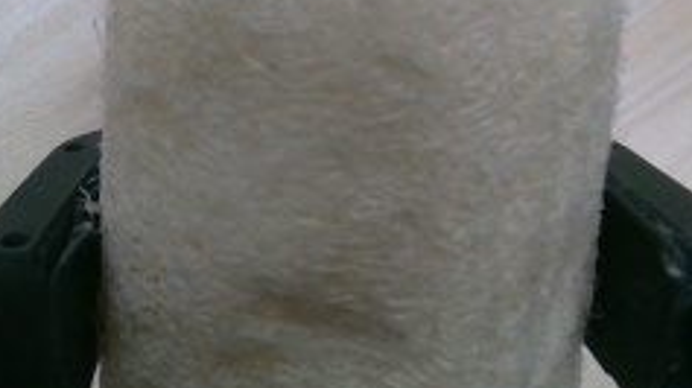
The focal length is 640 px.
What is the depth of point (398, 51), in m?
0.06
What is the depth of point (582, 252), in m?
0.07
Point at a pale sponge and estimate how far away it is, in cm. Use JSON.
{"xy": [360, 62], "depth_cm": 6.1}
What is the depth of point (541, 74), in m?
0.06
